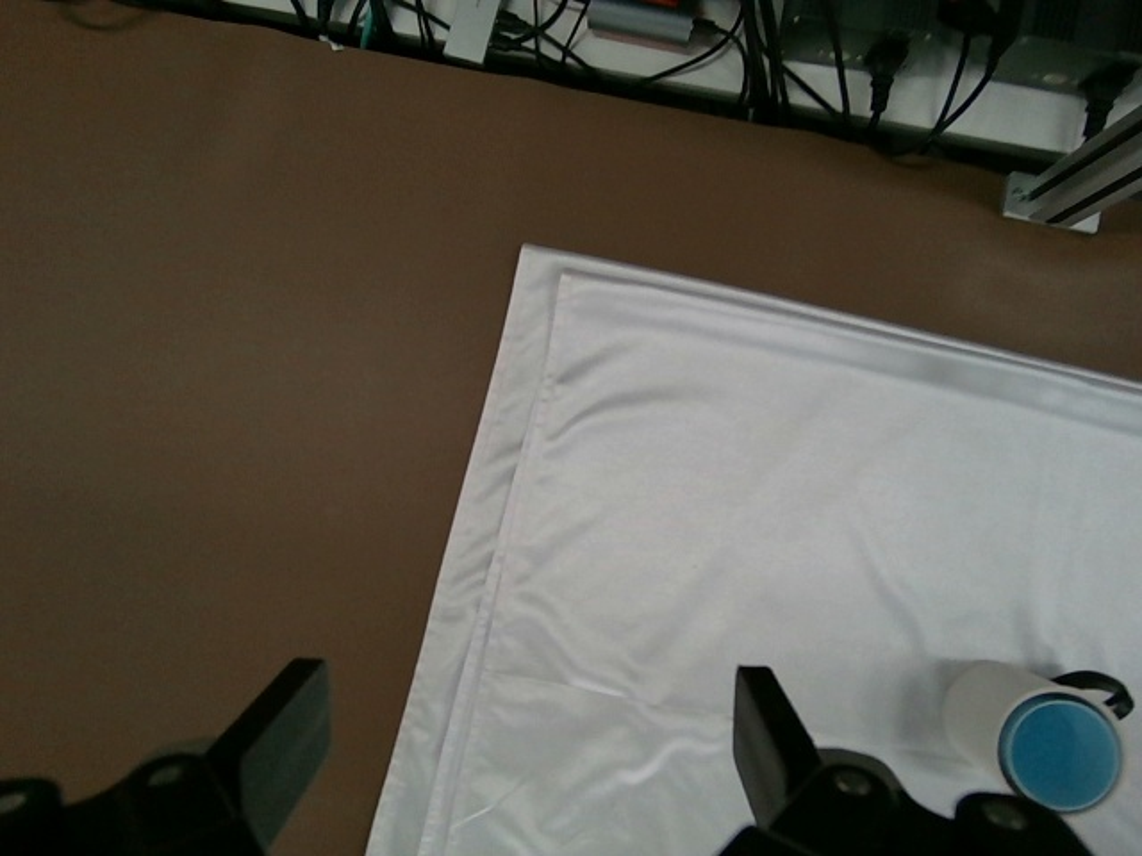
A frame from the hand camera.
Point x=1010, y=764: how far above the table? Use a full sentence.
Relative to the table, the height of point x=1010, y=764 is 91 millimetres.
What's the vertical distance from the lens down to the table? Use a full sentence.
The camera is 600 millimetres above the table.
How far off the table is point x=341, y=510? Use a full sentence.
Relative to the table, the height of point x=341, y=510 is 0 millimetres.
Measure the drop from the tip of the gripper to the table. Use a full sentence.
The fingertips are 433 millimetres off the table.
